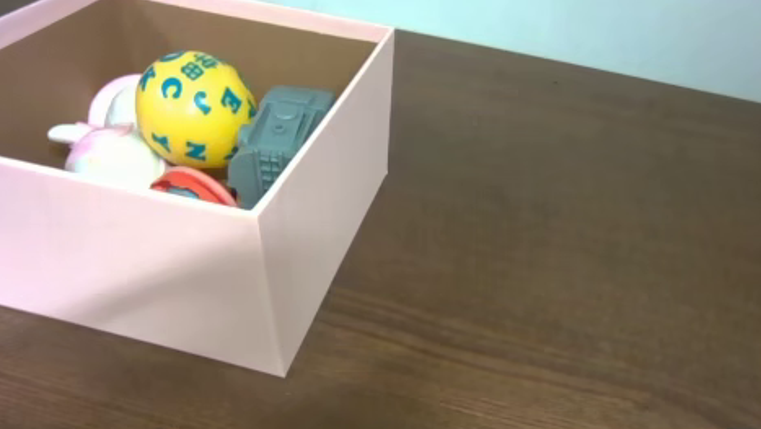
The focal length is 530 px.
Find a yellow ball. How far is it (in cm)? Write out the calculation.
Position in the image: (196, 101)
Endpoints: (166, 159), (216, 58)
Apparent span = √((216 - 166)² + (159 - 58)²) = 113 px
True span ≈ 6.3 cm
Distance = focal length × true span / apparent span = 530 × 6.3 / 113 = 29.5 cm
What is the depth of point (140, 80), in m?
0.285
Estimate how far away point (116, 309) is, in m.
0.246
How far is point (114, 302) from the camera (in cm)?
24.3
